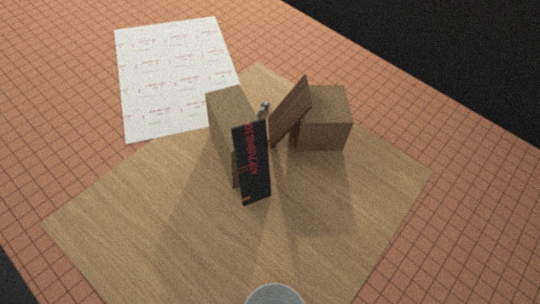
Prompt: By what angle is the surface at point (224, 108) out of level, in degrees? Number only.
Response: 0

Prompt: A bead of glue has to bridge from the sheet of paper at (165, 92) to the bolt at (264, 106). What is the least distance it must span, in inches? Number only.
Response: 0.3

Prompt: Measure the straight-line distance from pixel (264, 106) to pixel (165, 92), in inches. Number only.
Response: 7.1

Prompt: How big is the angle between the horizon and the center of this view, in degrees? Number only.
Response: 56

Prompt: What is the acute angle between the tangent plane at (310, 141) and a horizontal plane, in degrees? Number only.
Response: 90

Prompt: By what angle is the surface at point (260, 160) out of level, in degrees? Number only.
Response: 74

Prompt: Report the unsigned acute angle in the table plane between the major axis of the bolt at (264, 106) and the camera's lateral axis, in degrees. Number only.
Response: 64

